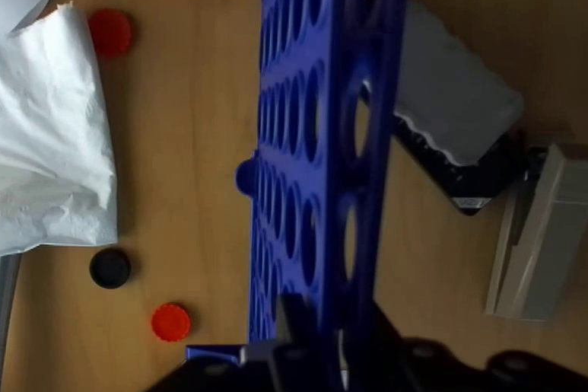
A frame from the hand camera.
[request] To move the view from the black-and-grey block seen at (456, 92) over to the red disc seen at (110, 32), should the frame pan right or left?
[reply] left
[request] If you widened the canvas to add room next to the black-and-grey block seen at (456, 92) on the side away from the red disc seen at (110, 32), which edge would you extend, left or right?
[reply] right
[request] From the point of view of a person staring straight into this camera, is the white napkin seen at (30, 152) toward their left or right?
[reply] right
